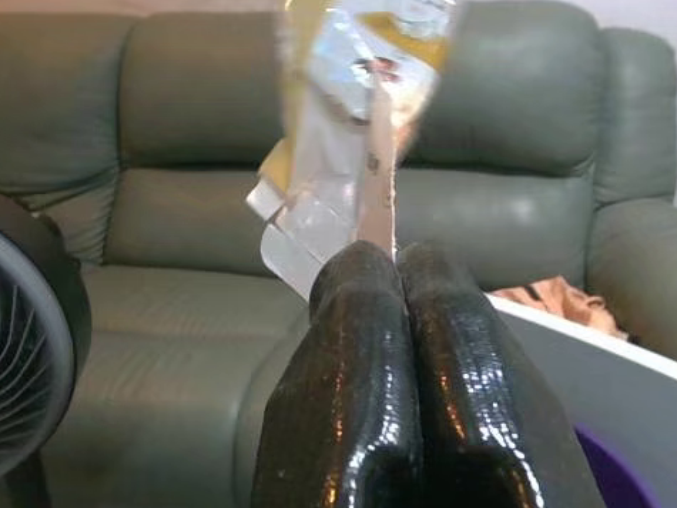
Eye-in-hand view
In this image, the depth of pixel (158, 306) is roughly 1044 mm.
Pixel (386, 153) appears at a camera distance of 146 mm.
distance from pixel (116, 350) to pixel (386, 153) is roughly 855 mm
